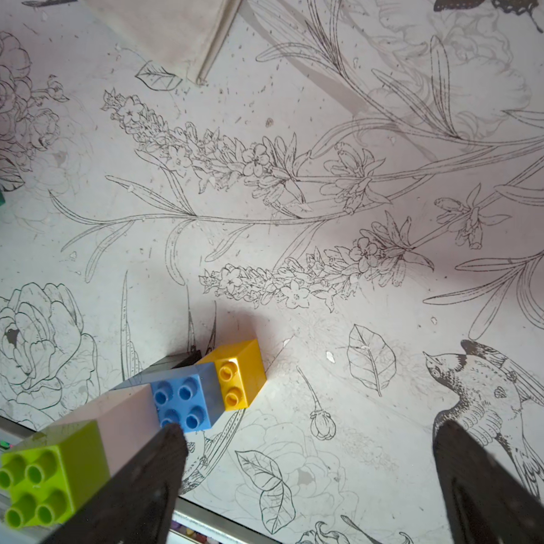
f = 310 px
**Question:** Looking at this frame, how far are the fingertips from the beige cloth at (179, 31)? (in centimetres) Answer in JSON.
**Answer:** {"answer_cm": 26.1}

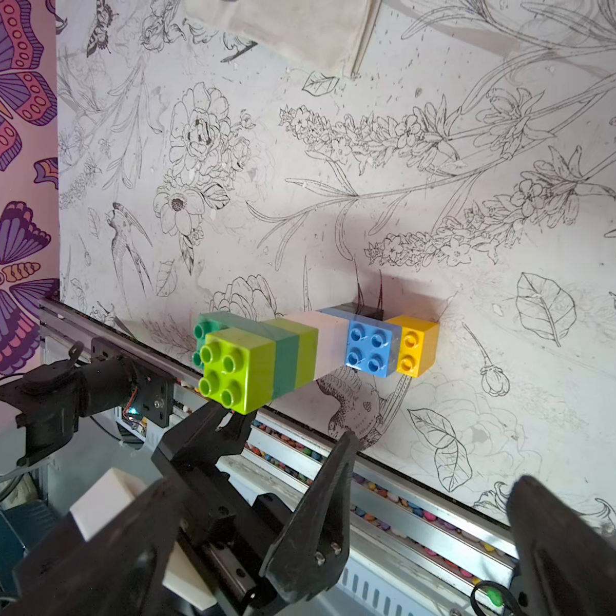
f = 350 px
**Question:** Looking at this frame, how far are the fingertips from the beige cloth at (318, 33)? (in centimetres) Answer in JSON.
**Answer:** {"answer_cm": 33.4}

